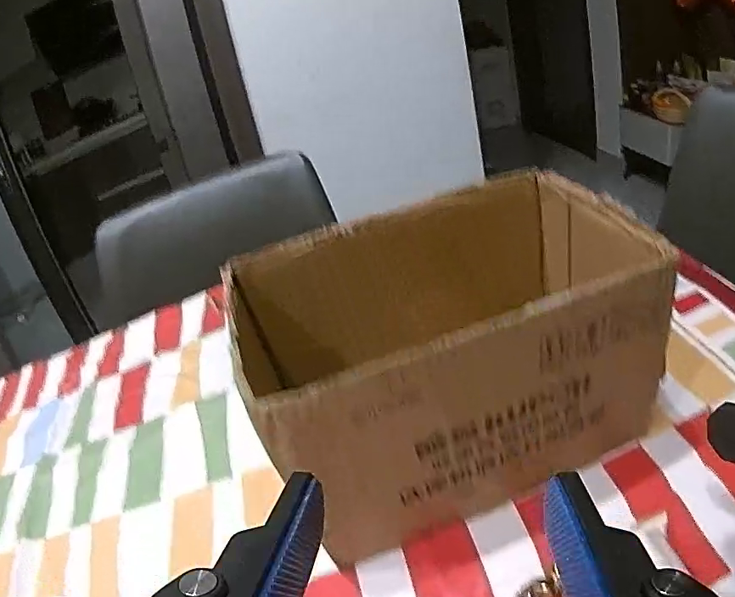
distance from camera to the surface at [154, 192]? Answer: About 10.5 ft.
Where along the depth axis is the surface at [69, 207], counting from the camera? Answer: About 10.1 ft.
Range to the surface at [216, 104]? Answer: About 4.2 ft.
Tell me the distance between the camera and the surface at [250, 556]. Answer: About 0.3 ft.
depth from camera for the surface at [58, 265] Answer: About 4.7 ft.
